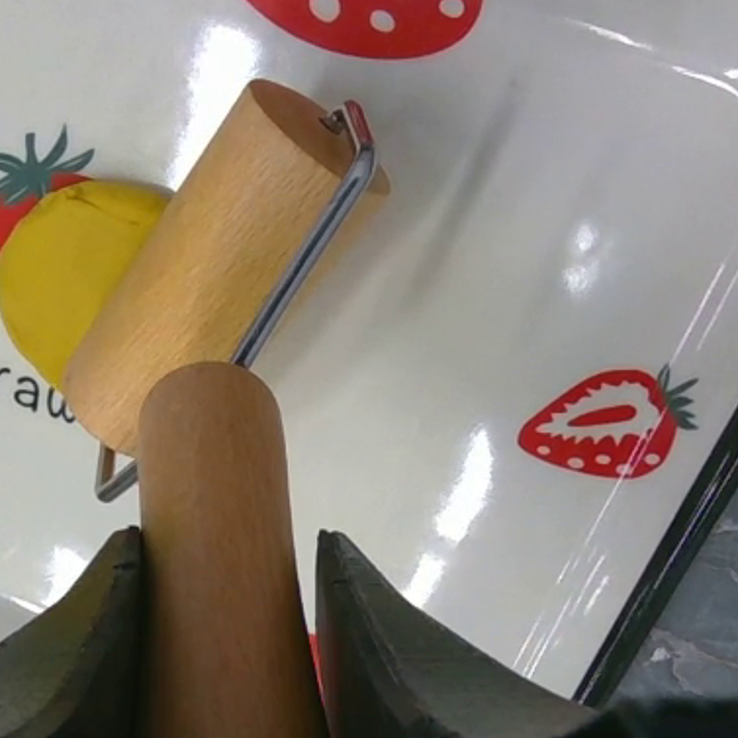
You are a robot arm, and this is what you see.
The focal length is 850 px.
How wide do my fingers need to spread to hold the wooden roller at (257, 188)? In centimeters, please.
3.1
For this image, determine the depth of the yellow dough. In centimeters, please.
24.1
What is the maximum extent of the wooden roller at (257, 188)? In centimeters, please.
9.5
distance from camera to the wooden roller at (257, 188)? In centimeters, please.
17.7
